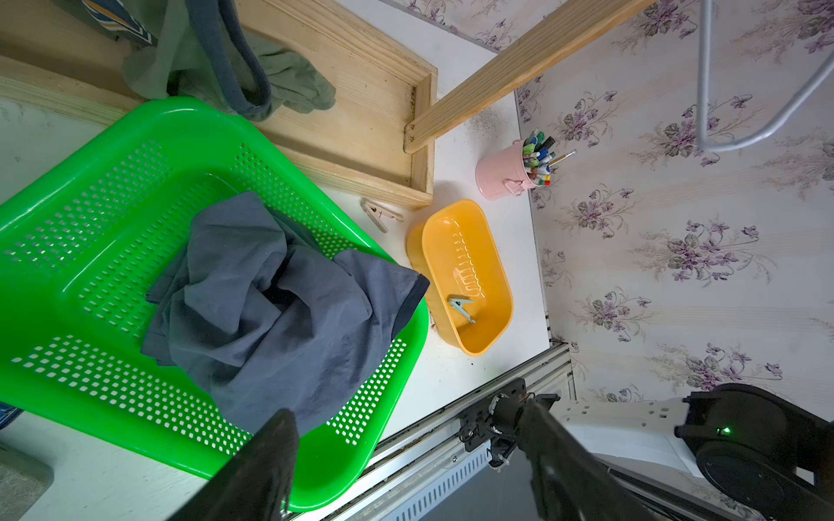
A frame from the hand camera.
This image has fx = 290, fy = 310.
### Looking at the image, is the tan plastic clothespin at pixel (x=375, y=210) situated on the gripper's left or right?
left

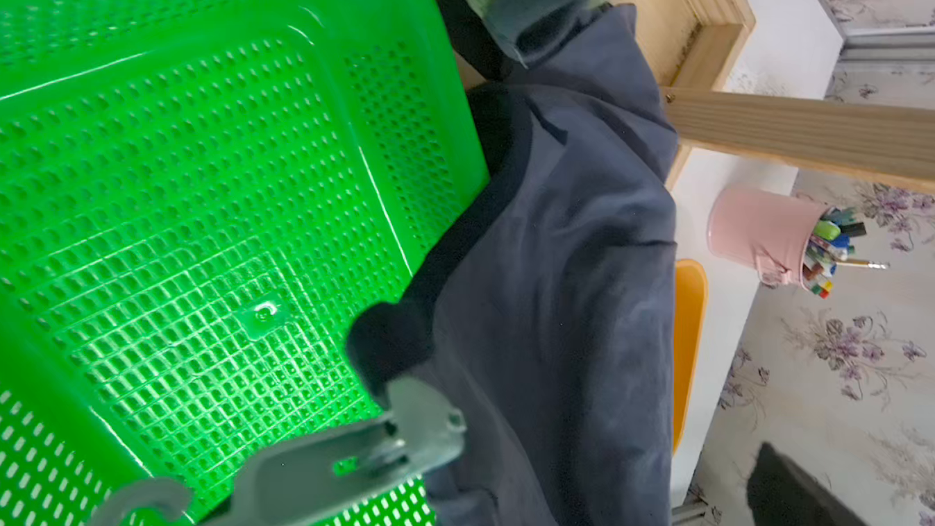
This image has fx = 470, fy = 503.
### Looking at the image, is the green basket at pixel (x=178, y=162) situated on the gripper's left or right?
left

